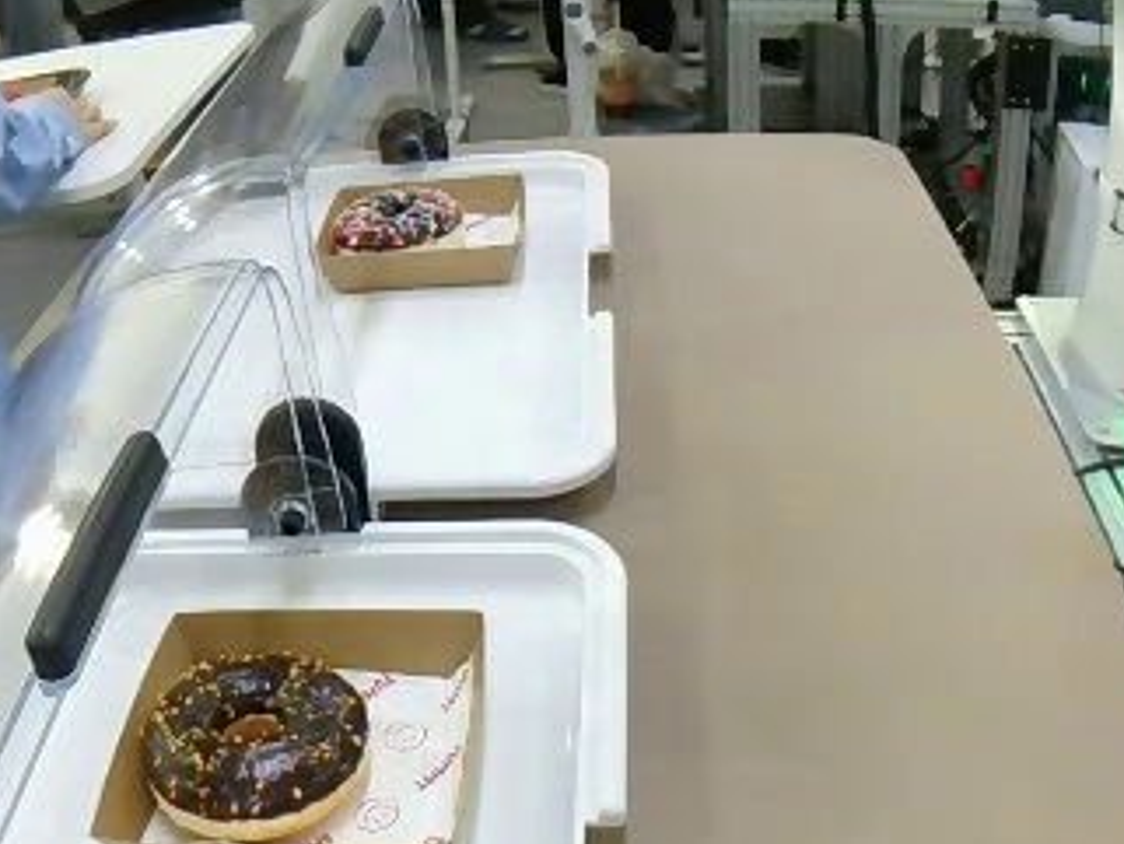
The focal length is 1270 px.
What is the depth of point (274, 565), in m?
0.603
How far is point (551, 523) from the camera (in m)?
0.599
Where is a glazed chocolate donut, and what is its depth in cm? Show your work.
Location: (257, 740)
Opposite edges: (145, 749), (365, 749)
Size in pixels = 365 - 145 = 220 px
Actual size ≈ 8.8 cm
Distance = focal length * actual size / size in pixels = 1270 * 8.8 / 220 = 50.8 cm
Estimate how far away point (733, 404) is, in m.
0.711
